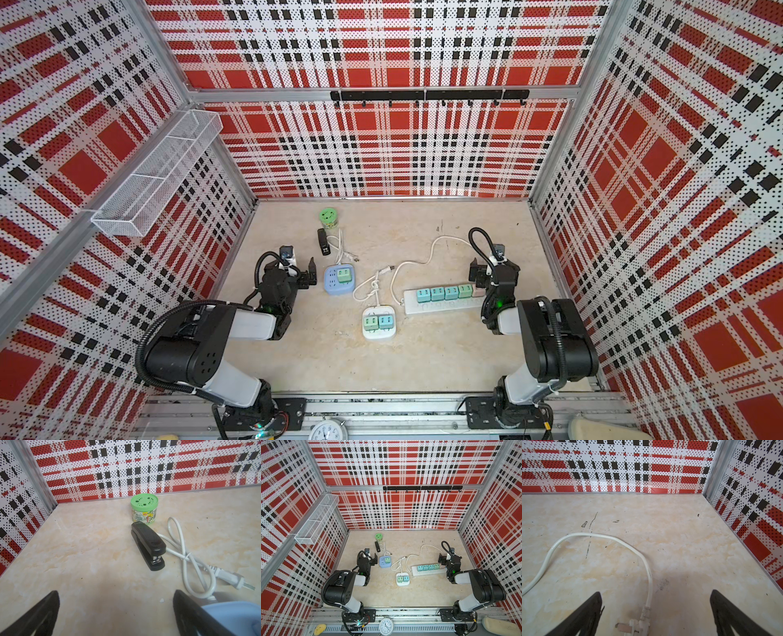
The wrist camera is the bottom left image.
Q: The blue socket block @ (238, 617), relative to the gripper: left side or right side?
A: Right.
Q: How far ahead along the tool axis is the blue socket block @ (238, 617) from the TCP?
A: 0.5 in.
